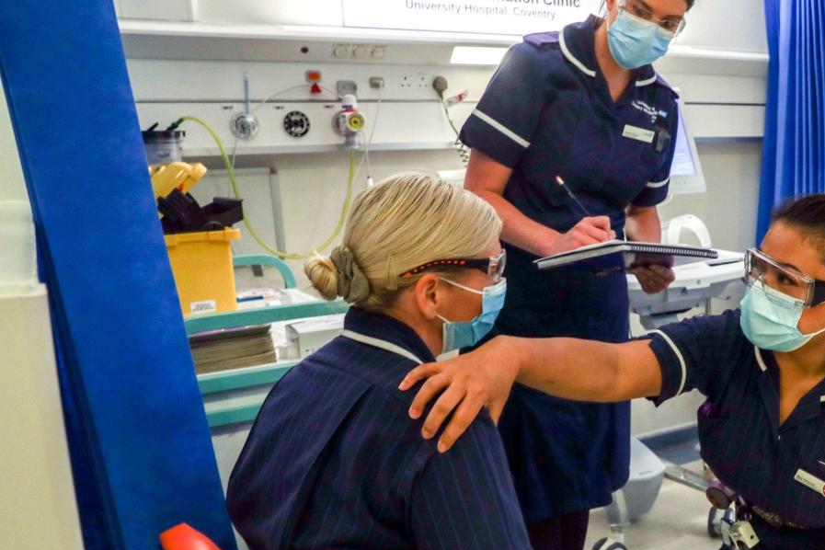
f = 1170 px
Between the blue surgical face mask located at (773, 319) and the navy blue nurse uniform located at (580, 303), the object deeper in the scene is the navy blue nurse uniform.
The object referred to as the navy blue nurse uniform located at (580, 303) is roughly 0.86 m long.
The vector from the navy blue nurse uniform located at (580, 303) to the blue surgical face mask located at (773, 319) has a length of 0.47 m.
